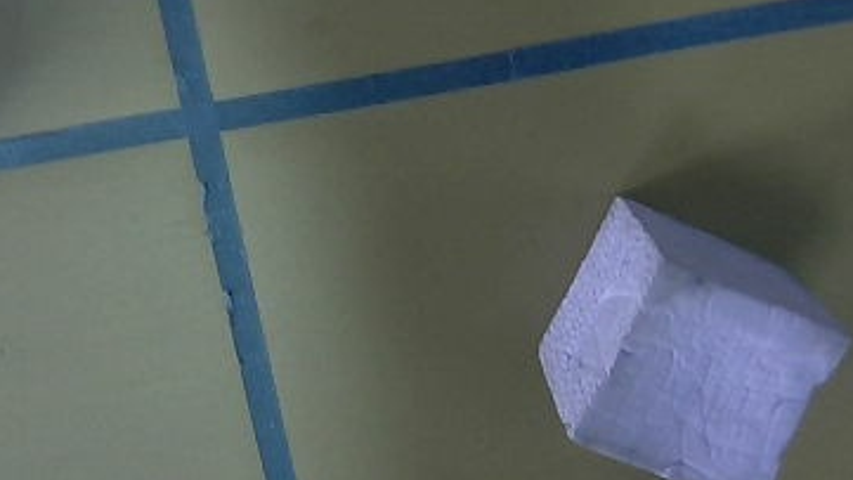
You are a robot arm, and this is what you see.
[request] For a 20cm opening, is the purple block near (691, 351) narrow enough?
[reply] yes
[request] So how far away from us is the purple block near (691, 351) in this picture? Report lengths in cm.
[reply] approx. 29.8cm
